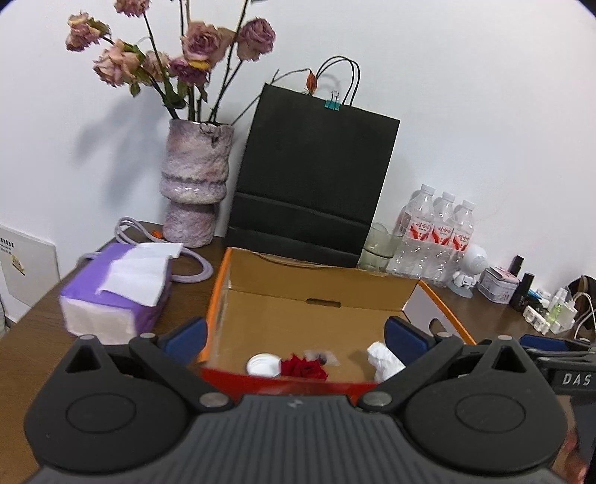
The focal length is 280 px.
Query: Who is nearer to the camera, the open cardboard box located at (316, 298) or the white bottle cap located at (262, 365)? Answer in JSON.
Result: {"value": "white bottle cap"}
Query: I need to know which of the black paper bag located at (312, 179) and the spot at pixel (466, 252) is farther from the camera. Answer in JSON.
Result: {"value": "spot at pixel (466, 252)"}
Query: Measure how far the purple tissue pack located at (115, 293) and the spot at pixel (342, 357) are from each other. (in cm) Answer in JSON.
Result: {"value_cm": 27.8}
Query: How far does the spot at pixel (342, 357) lie from the point of view of this shot in cm? Answer in JSON.
Result: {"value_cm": 33.7}
Query: Tell me which of the spot at pixel (237, 324) and the purple tissue pack located at (115, 293) is more distant from the lens. Answer in JSON.
Result: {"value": "spot at pixel (237, 324)"}
Query: how much further is the spot at pixel (83, 262) than the spot at pixel (478, 353) from the cam
(in cm) Answer in JSON.
Result: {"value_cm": 28.8}
